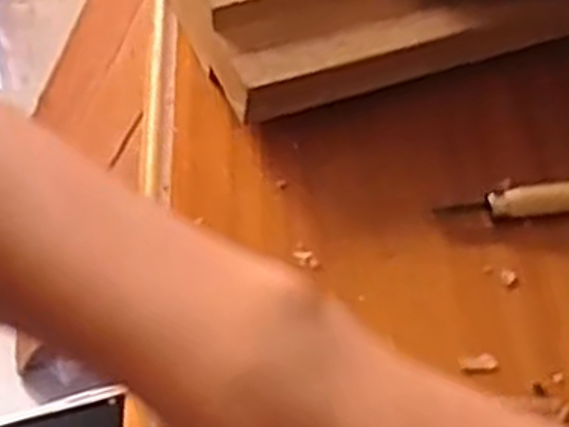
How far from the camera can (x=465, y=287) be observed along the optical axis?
0.427 metres

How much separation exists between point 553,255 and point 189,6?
0.659 feet

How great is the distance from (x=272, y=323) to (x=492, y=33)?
25.2 cm

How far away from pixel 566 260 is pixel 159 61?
20.1 cm

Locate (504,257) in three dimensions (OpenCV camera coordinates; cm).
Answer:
(9.0, 1.8, 44.0)

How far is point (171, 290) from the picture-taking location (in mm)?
261

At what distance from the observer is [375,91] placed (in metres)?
0.468

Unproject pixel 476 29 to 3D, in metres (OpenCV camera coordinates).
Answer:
(0.084, -0.082, 0.468)

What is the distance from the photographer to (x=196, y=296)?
0.859ft

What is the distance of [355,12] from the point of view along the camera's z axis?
46.2cm

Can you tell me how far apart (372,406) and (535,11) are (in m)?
0.267

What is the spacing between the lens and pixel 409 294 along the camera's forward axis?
421 mm

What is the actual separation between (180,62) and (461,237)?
0.521ft

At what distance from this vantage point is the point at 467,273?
1.414ft

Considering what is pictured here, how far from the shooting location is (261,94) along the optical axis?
444 millimetres

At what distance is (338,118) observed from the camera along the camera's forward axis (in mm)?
464

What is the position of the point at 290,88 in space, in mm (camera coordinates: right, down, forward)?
(2, -54, 447)
